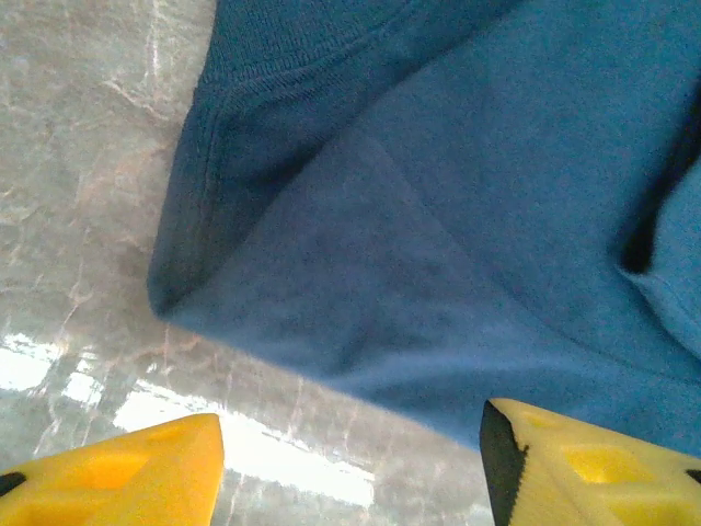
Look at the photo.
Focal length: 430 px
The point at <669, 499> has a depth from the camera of 6 cm.
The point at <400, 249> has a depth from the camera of 12 cm.
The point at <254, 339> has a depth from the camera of 11 cm.
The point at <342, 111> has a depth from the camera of 11 cm.
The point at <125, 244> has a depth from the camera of 11 cm.
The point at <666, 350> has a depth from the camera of 15 cm.
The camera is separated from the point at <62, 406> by 11 cm.
